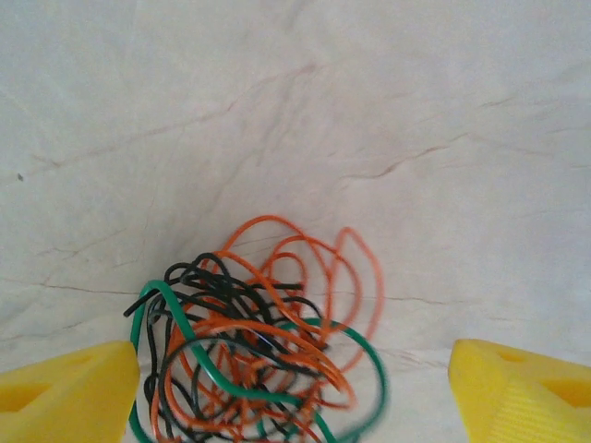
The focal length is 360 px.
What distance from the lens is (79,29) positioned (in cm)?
11.2

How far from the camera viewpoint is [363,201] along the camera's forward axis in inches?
6.13

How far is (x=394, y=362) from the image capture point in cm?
17.3

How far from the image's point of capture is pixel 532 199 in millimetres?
192

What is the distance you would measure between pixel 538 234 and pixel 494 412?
0.158 metres

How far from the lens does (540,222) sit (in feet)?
0.646

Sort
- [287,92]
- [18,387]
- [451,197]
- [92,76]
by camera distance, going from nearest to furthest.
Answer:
[18,387], [92,76], [287,92], [451,197]

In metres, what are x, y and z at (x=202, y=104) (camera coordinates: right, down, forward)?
(-0.031, -0.042, 0.128)

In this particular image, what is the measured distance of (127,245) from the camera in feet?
0.411

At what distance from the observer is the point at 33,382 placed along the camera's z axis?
70 millimetres

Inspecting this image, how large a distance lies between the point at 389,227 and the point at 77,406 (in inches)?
5.14

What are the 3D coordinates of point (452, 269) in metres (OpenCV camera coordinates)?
(0.080, 0.023, 0.178)

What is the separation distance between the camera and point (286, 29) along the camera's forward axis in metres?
0.135

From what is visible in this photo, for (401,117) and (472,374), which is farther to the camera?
(401,117)

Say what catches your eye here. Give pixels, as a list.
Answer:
- cables (259, 341)

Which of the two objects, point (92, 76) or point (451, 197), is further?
point (451, 197)

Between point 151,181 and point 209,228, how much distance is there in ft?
0.085

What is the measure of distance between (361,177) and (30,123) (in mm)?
119
